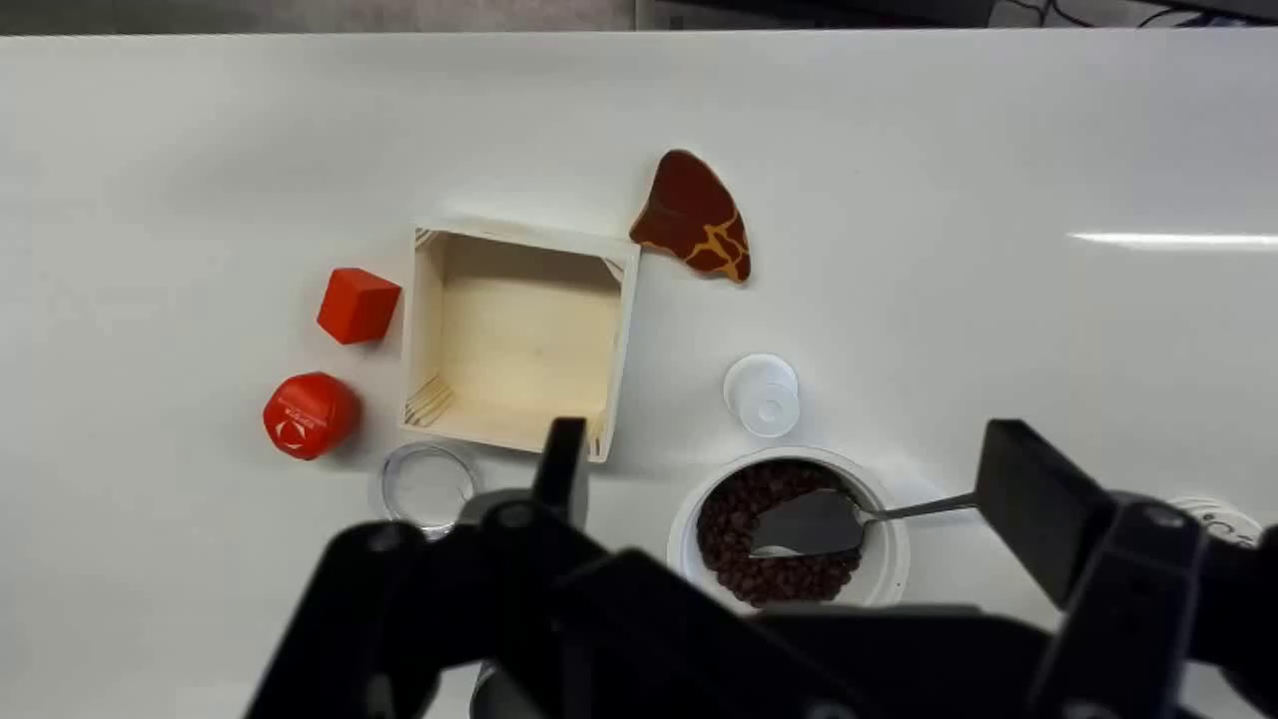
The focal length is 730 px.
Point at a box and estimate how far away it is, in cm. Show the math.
Position in the image: (521, 291)
Endpoints: (406, 321), (625, 352)
Span in the image = sqrt((625 - 406)^2 + (352 - 321)^2) = 221 px
Real span ≈ 13.5 cm
Distance from the camera = focal length * real span / span in the image = 730 * 13.5 / 221 = 44.6 cm
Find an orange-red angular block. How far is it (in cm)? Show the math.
Position in the image: (361, 298)
Endpoints: (345, 343), (369, 272)
Span in the image = sqrt((369 - 345)^2 + (343 - 272)^2) = 75 px
Real span ≈ 4.9 cm
Distance from the camera = focal length * real span / span in the image = 730 * 4.9 / 75 = 47.7 cm
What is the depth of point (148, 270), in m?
0.506
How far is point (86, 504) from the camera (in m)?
0.563
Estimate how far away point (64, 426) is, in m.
0.546
